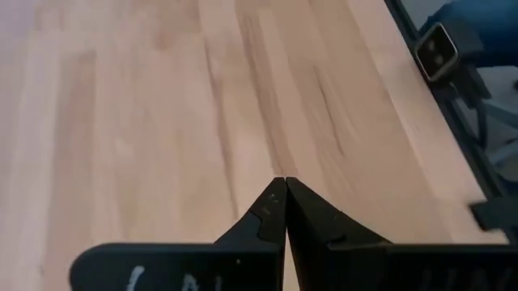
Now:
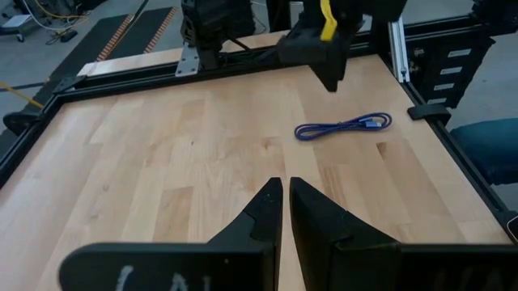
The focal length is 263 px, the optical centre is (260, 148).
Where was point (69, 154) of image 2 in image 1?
out of view
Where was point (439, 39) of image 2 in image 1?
out of view
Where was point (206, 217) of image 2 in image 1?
[113, 78]
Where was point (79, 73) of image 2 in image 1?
out of view
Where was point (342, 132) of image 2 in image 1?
out of view
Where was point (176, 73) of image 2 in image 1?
out of view
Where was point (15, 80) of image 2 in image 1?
out of view
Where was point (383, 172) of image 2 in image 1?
[305, 13]
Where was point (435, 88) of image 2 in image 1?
out of view
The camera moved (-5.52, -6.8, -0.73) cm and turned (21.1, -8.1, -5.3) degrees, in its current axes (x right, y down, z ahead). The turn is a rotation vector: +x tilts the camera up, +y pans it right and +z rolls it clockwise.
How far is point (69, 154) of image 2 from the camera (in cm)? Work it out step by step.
Same point in image 1: out of view, so can't triangulate
Estimated depth ≈ 48.1 cm
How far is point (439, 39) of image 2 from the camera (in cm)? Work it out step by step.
Same point in image 1: out of view, so can't triangulate
Estimated depth ≈ 53.9 cm
